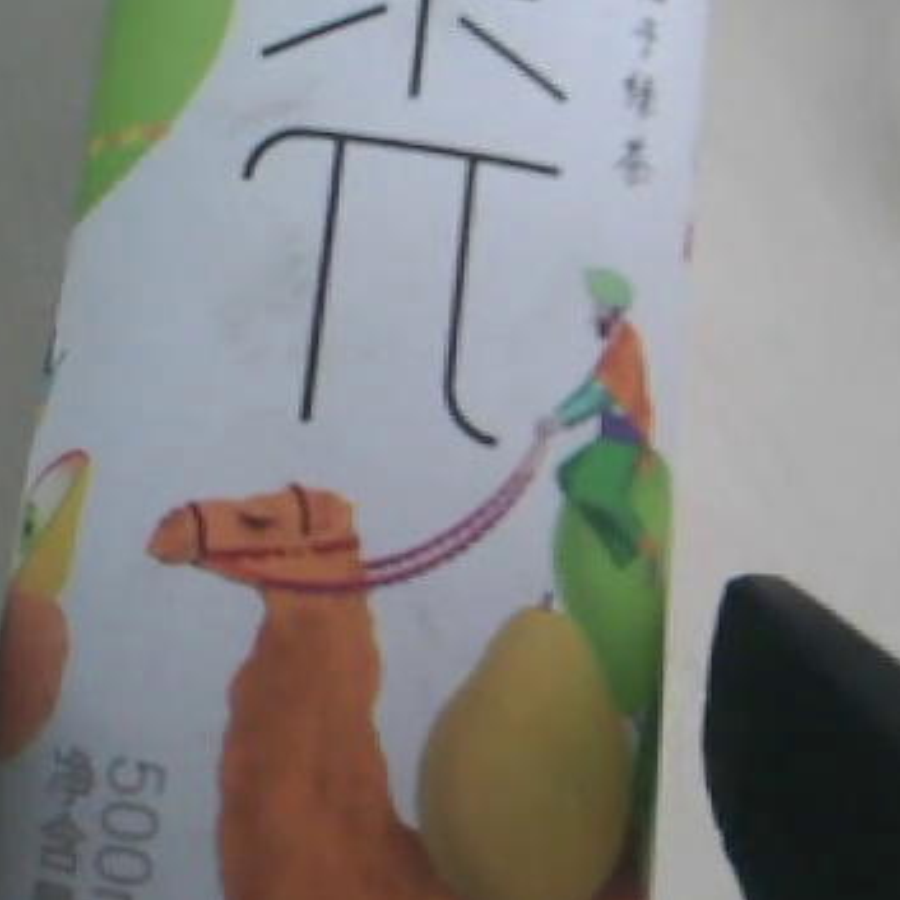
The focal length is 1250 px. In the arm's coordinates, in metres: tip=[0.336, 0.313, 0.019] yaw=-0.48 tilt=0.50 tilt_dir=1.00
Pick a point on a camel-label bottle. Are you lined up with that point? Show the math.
Camel-label bottle: at (376, 261)
Where the gripper would land: (358, 667)
Error right in the picture ≈ -0.001 m
Error up in the picture ≈ 0.036 m
Picture right, in the arm's axes = (cos(yaw), sin(yaw)) = (cos(-0.48), sin(-0.48)) = (0.887, -0.462)
Picture up, in the arm's axes = (-sin(yaw), cos(yaw)) = (0.462, 0.887)
Move = error right × picture right + error up × picture up = -0.001 × (0.887, -0.462) + 0.036 × (0.462, 0.887) = (0.016, 0.032) m
New position = tip + move = (0.336, 0.313) + (0.016, 0.032) = (0.352, 0.345) m
Length of the move = √(0.016² + 0.032²) = 0.036 m
Lined up (within 0.02 m)? 0.036 ≥ 0.02, so no
